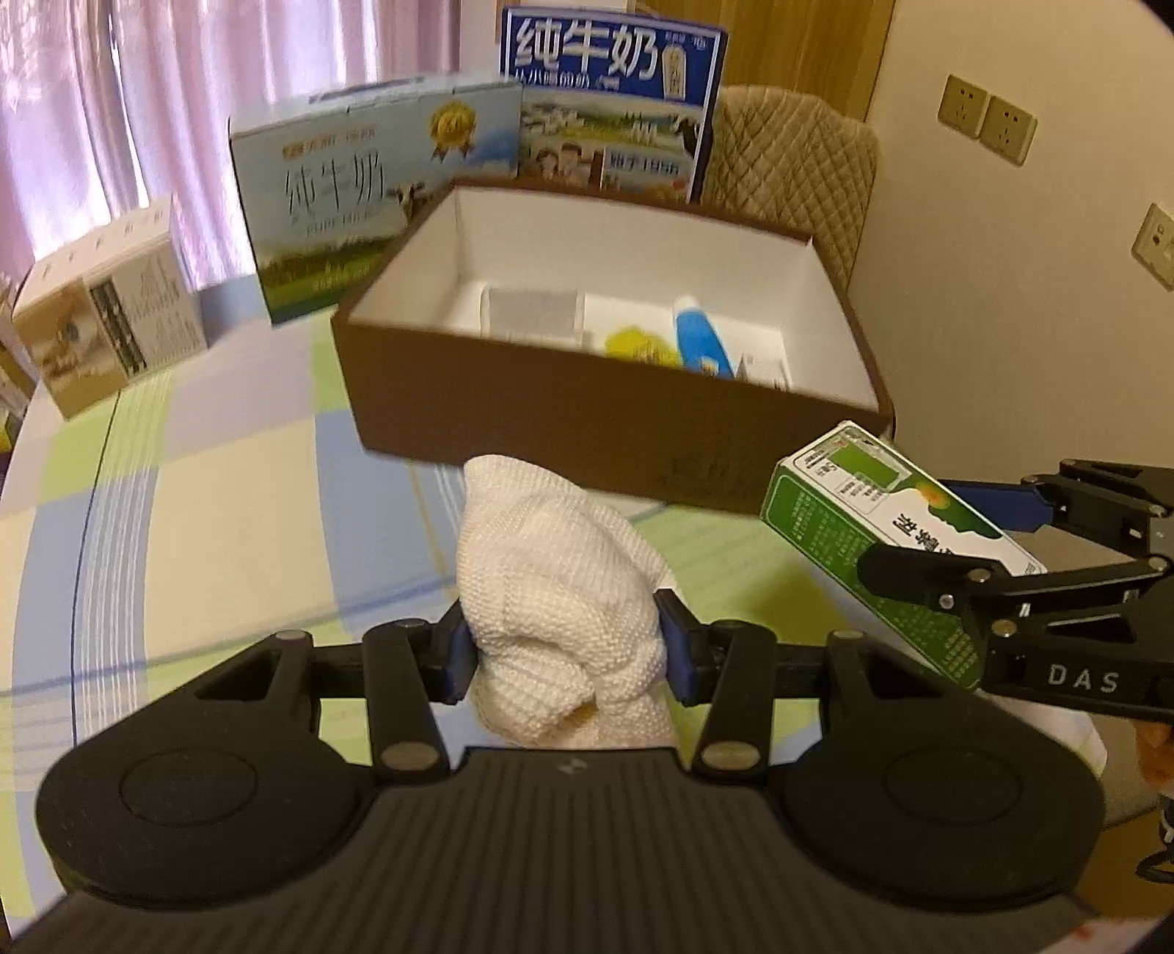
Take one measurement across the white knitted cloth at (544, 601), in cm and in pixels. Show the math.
Actual size ≈ 4.7 cm
Edges: (461, 602), (653, 601)
Size in pixels = sqrt((653 - 461)^2 + (602 - 601)^2) = 192 px
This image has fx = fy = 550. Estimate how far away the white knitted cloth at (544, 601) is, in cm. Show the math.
Depth = focal length * actual size / size in pixels = 550 * 4.7 / 192 = 13.5 cm
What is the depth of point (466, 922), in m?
0.035
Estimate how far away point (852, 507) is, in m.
0.177
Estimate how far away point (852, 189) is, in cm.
75.7
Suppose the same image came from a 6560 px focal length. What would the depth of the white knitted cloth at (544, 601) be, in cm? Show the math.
Depth = focal length * actual size / size in pixels = 6560 * 4.7 / 192 = 160.6 cm
